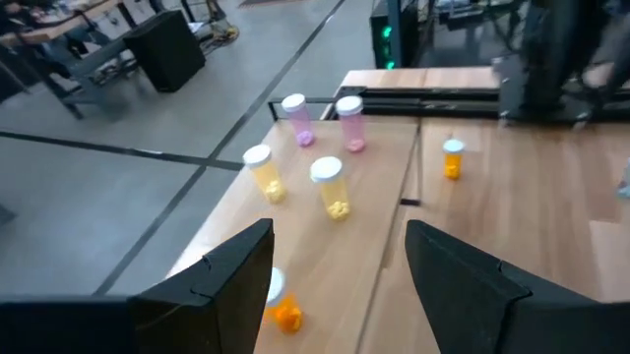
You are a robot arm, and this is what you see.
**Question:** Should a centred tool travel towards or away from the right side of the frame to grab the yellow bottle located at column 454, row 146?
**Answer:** towards

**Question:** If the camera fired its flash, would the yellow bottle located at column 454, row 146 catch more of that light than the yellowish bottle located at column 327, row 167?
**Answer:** no

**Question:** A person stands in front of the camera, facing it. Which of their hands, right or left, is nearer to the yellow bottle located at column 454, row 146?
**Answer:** left

